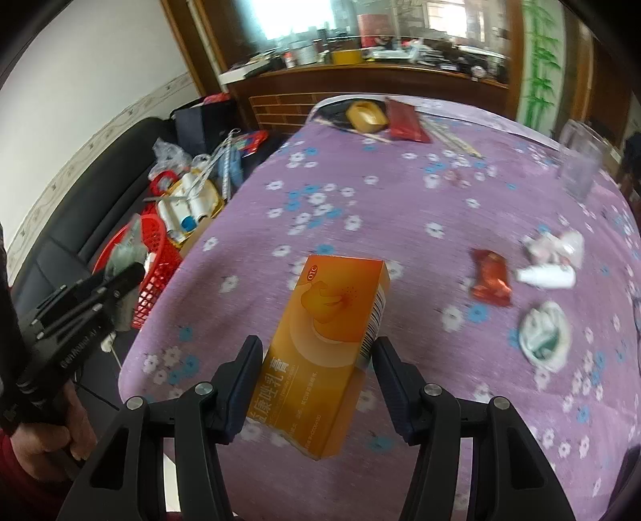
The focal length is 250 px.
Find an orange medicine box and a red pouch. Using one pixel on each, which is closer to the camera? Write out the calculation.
Orange medicine box: at (332, 341), depth ≈ 11.2 cm
Red pouch: at (405, 116), depth ≈ 40.1 cm
Comparison: 11.2 < 40.1
Closer: orange medicine box
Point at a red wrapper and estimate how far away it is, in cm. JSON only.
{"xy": [490, 276], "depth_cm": 19.8}
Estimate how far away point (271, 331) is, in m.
0.247
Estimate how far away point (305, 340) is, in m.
0.116
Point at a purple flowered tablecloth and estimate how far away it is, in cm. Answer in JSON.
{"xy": [360, 209], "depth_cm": 31.4}
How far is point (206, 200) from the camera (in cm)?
79.9
